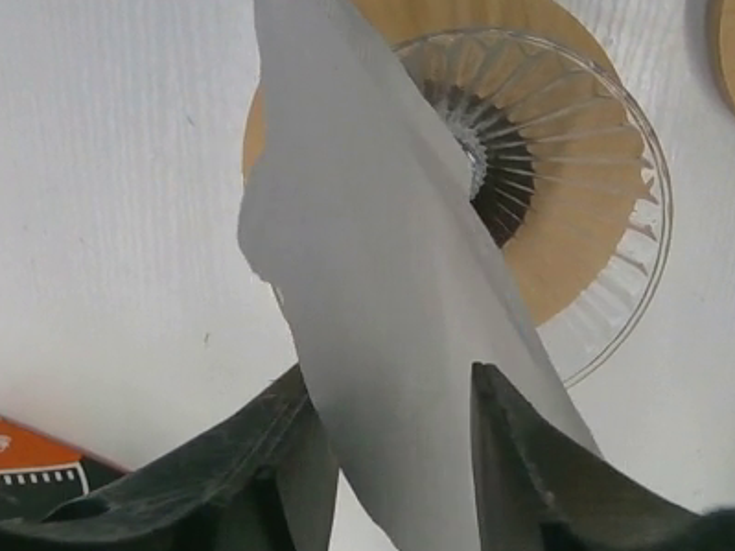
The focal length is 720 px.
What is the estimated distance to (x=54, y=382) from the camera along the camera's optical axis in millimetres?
381

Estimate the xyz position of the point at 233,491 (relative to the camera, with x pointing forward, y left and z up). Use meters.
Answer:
(0.081, 0.015, -0.024)

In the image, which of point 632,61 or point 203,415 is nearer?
point 632,61

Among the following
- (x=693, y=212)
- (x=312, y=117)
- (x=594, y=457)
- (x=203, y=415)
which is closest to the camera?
(x=594, y=457)

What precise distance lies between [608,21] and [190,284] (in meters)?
0.224

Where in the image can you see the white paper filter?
[380, 266]

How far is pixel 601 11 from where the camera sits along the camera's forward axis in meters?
0.295

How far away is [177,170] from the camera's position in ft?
1.091

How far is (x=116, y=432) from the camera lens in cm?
39.1

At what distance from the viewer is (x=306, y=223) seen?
11.3cm

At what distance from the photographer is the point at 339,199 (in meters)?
0.113

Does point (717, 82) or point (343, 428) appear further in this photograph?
point (717, 82)

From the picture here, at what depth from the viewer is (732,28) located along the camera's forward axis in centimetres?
27.2

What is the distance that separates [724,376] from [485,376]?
0.951ft

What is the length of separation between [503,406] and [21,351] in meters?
0.329

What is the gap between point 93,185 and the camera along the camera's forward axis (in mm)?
337

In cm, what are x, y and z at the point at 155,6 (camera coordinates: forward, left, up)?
(30.5, 8.6, 11.0)

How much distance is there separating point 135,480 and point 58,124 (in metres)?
0.279
